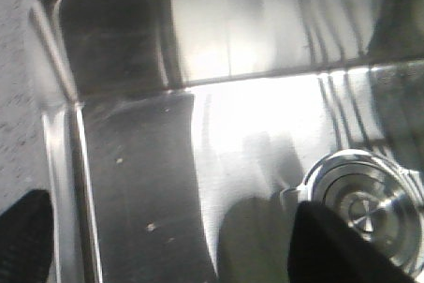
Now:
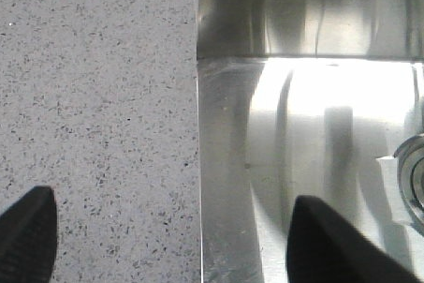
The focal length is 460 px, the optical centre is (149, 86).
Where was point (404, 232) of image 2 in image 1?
hidden
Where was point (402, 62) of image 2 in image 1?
[308, 74]
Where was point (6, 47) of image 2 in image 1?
out of view
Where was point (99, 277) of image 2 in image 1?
out of view
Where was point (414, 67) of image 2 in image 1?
[319, 77]
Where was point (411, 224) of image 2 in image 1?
hidden
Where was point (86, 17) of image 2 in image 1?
out of view
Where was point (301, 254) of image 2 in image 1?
on the gripper
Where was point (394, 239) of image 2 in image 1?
hidden
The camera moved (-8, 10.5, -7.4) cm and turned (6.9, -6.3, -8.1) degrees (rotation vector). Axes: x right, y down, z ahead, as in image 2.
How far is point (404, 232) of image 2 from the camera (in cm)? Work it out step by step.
Same point in image 1: hidden, so can't triangulate
Estimated depth ~ 47.4 cm
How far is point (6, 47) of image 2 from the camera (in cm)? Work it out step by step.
Same point in image 1: out of view, so can't triangulate
Estimated depth ~ 33.5 cm
